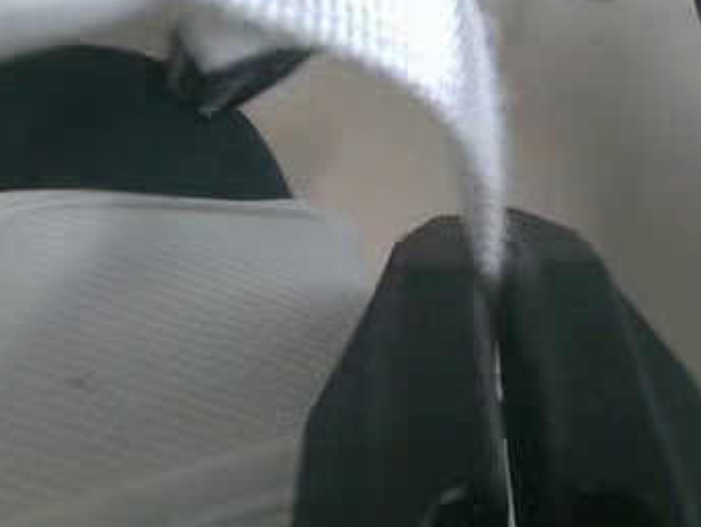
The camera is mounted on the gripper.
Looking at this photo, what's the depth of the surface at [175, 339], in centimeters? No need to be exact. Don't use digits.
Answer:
eleven centimetres
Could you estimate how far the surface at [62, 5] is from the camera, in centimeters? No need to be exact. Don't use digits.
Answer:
seven centimetres
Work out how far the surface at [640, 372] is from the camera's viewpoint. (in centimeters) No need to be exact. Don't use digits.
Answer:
six centimetres
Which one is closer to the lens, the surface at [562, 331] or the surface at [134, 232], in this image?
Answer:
the surface at [562, 331]
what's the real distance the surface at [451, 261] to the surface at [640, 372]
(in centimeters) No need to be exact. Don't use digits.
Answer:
two centimetres
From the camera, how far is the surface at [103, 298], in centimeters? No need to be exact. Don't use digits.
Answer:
eleven centimetres
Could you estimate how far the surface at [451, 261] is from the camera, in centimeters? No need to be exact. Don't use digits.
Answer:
eight centimetres
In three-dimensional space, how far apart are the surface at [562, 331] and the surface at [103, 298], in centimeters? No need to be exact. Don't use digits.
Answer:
seven centimetres
